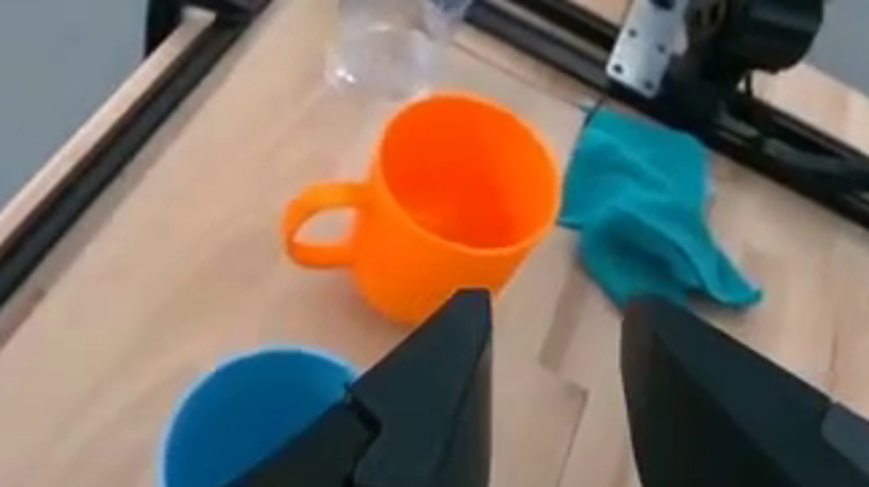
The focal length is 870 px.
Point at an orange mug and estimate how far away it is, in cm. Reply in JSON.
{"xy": [453, 203], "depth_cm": 44.1}
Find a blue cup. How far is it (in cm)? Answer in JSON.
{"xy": [262, 396], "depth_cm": 31.3}
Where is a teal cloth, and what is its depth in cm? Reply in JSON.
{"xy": [638, 184], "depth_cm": 68.7}
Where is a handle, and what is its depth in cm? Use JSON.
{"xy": [332, 195], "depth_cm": 37.7}
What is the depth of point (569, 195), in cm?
70.0
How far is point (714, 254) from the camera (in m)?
0.690
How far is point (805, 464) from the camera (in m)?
0.064
